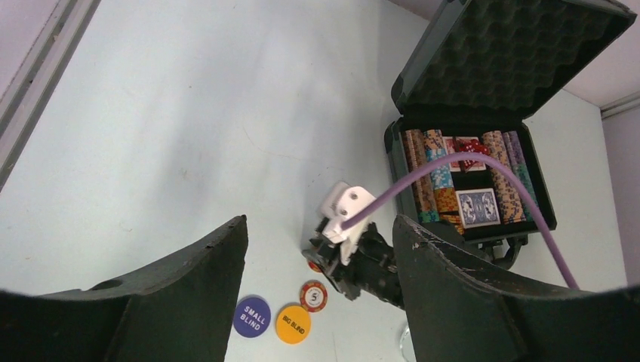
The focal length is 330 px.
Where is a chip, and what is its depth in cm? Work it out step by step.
Location: (314, 296)
Opposite edges: (313, 280), (313, 311)
Apparent span = 311 − 280 = 31 px
True span ≈ 4.1 cm
Distance from the camera = focal length × true span / apparent span = 330 × 4.1 / 31 = 43.6 cm
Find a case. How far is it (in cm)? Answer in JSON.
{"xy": [500, 52], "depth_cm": 48.1}
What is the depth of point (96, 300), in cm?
5.0
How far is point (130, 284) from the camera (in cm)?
7.2
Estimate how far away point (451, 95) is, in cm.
53.4
